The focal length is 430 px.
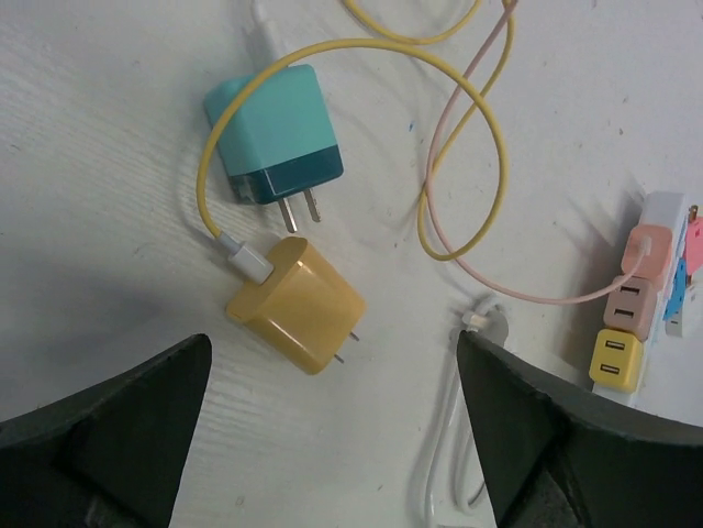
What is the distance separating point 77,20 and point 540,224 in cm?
28.6

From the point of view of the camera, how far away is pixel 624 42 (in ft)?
1.15

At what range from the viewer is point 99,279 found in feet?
0.49

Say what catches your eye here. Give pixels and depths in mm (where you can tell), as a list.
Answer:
- teal plug (275, 138): 155 mm
- looped white cable (443, 437)
- yellow plug (297, 305): 168 mm

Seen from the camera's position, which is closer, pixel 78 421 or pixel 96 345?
pixel 78 421

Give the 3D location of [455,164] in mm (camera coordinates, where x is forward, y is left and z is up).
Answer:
(249, -56, 60)

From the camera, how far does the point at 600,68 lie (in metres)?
0.33

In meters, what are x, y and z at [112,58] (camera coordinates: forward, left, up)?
(0.144, 0.084, 0.071)

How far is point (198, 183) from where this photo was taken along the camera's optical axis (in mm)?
149

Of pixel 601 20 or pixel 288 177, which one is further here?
pixel 601 20

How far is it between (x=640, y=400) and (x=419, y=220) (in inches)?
15.70

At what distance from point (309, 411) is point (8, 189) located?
14.8 centimetres

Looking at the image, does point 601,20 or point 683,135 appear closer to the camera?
point 601,20

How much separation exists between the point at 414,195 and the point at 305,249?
0.09 metres

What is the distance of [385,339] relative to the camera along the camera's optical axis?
232 mm

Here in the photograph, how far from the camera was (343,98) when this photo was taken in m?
0.20

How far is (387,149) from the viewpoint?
218 mm

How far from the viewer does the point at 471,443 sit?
289mm
